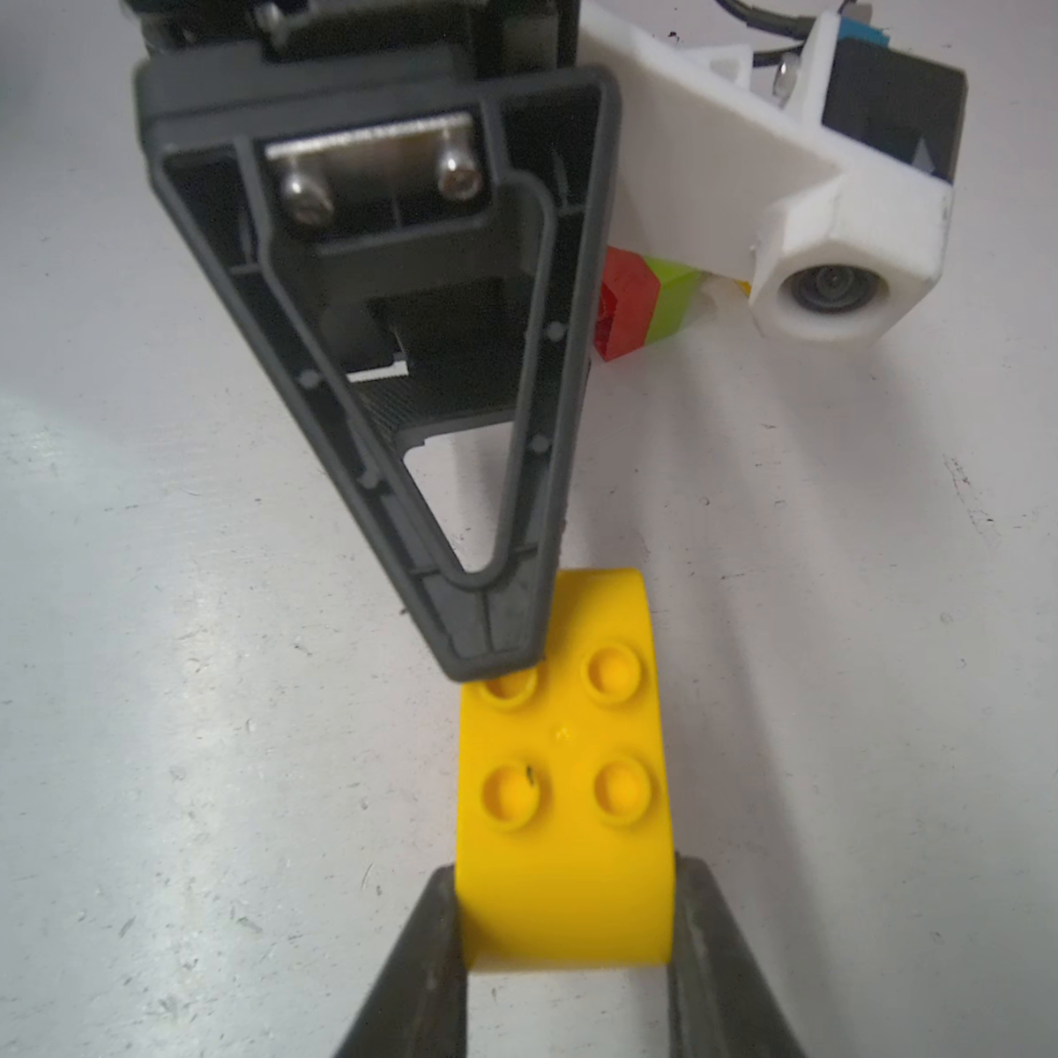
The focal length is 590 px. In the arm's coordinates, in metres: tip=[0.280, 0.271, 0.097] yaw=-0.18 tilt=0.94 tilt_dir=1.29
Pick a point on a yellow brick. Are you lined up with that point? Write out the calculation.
Yellow brick: pixel (565, 796)
Going straight down, the gripper lands at: (546, 889)
Error right in the picture ≈ 0.000 m
Error up in the picture ≈ 0.012 m
Picture right, in the arm's axes = (cos(yaw), sin(yaw)) = (cos(-0.18), sin(-0.18)) = (0.984, -0.179)
Picture up, in the arm's axes = (-sin(yaw), cos(yaw)) = (0.179, 0.984)
Move = error right × picture right + error up × picture up = 0.000 × (0.984, -0.179) + 0.012 × (0.179, 0.984) = (0.002, 0.012) m
Goal = tip + move = (0.280, 0.271) + (0.002, 0.012) = (0.282, 0.283) m
Distance to move = √(0.002² + 0.012²) = 0.012 m
Lined up (within 0.02 m)? 0.012 < 0.02, so yes
